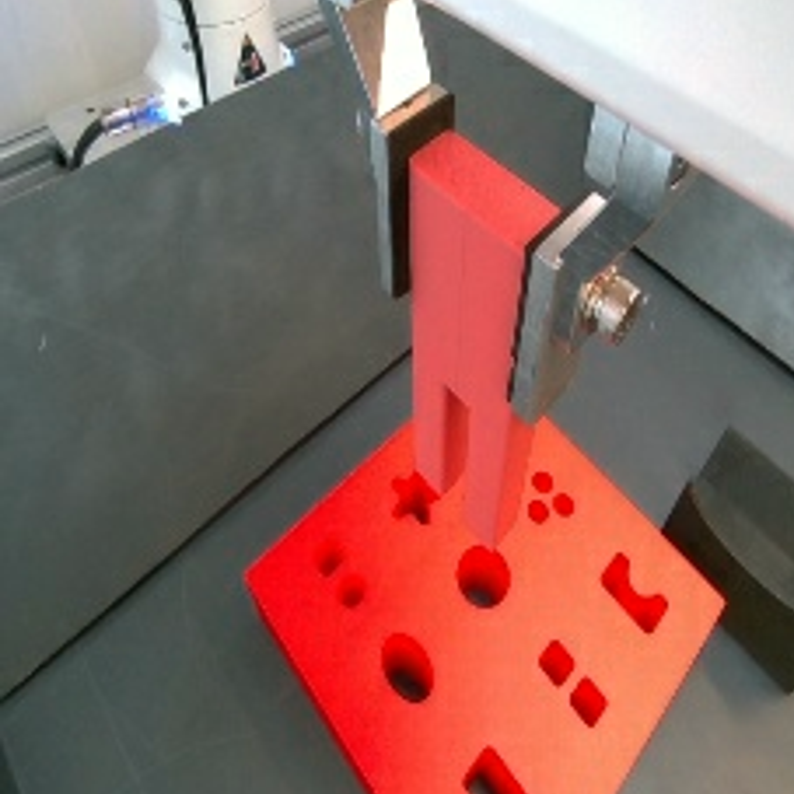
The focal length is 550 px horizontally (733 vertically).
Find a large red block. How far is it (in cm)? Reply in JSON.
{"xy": [491, 708], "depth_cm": 32.5}
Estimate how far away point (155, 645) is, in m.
0.38
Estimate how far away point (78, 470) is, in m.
0.36
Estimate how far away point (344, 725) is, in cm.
31.6
